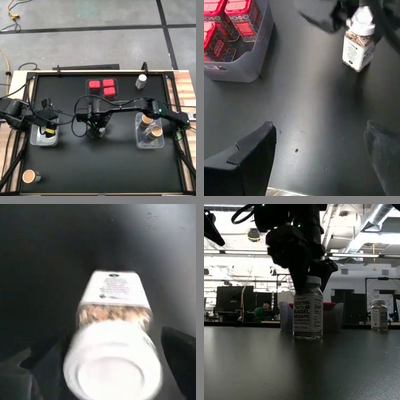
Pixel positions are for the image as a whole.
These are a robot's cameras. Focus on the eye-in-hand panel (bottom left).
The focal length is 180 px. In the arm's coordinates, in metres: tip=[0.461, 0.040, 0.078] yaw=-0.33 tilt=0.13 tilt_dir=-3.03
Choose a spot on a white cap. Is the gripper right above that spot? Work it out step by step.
White cap: at (111, 367)
Spot straight below the gripper: (118, 333)
Gap right in the picture ≈ -0.001 m
Gap up in the picture ≈ 0.009 m (measured parallel to the ground, though from here the point appears below the landing spot)
Picture right, in the arm's axes = (cos(yaw), sin(yaw)) = (cos(-0.33), sin(-0.33)) = (0.946, -0.324)
Picture up, in the arm's axes = (-sin(yaw), cos(yaw)) = (0.324, 0.946)
Move = gap right × picture right + gap up × picture up = -0.001 × (0.946, -0.324) + 0.009 × (0.324, 0.946) = (0.002, 0.009) m
Target = tip + move = (0.461, 0.040) + (0.002, 0.009) = (0.463, 0.049) m
Distance to move = √(0.002² + 0.009²) = 0.009 m
Lined up (within 0.02 m)? 0.009 < 0.02, so yes
